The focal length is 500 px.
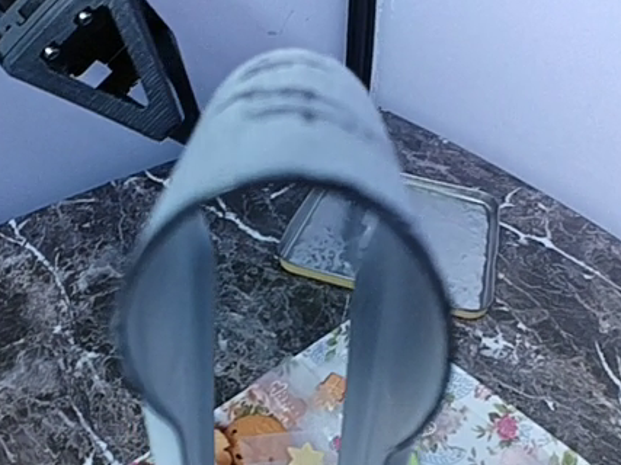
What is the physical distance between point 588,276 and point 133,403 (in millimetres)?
409

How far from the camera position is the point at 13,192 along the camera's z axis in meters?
0.490

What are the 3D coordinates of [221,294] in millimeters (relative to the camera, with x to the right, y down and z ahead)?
(-70, 49, 390)

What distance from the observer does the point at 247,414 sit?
29.6 cm

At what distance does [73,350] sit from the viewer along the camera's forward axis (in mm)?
332

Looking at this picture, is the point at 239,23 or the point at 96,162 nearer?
the point at 96,162

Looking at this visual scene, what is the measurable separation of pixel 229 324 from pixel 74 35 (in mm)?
240

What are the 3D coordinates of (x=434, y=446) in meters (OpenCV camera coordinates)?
(0.079, 0.132, 0.284)

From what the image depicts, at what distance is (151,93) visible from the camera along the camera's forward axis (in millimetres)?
201

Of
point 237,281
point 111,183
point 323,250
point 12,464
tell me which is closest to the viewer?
point 12,464

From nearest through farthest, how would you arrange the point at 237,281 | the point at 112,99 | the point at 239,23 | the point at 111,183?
1. the point at 112,99
2. the point at 237,281
3. the point at 111,183
4. the point at 239,23

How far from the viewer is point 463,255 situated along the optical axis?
0.440 metres

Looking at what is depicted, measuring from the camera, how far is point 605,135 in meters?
0.482

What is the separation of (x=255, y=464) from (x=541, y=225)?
0.382m

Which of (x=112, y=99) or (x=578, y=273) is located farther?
(x=578, y=273)

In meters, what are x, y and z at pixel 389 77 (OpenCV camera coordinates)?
(0.119, -0.231, 0.716)

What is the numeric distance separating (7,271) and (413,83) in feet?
1.862

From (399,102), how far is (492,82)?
0.551 feet

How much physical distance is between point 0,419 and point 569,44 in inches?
24.98

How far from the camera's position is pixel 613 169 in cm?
48.7

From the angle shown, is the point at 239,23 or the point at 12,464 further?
the point at 239,23

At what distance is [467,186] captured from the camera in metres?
0.538

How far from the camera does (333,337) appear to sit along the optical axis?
340mm
